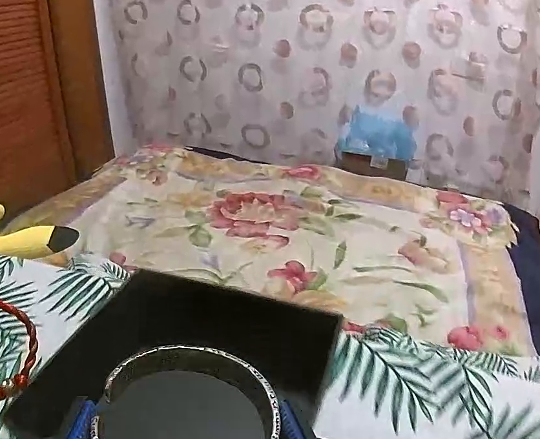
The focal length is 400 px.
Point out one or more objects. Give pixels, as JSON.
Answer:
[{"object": "box", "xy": [188, 325]}]

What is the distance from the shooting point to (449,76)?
1.673 m

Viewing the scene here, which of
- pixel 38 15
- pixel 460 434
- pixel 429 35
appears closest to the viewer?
pixel 460 434

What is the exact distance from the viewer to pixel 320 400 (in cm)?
15.7

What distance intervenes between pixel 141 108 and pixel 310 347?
224.1 centimetres

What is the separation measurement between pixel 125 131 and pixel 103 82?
337mm

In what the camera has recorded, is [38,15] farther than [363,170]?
No

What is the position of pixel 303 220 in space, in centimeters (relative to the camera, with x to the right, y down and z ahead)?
(9.0, 0.1, 105.9)

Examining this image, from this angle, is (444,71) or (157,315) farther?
(444,71)

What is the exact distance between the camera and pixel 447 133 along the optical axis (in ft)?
5.823

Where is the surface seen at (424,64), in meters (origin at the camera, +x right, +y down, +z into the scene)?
(0.752, -0.756, 1.700)

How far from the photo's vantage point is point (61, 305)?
286 mm

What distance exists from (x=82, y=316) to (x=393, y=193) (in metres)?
1.100

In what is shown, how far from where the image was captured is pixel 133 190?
116.8 centimetres

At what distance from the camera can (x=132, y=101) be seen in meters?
2.166

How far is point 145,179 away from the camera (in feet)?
4.082

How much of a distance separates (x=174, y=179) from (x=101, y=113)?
1216 millimetres

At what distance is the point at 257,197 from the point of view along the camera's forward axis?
1173mm
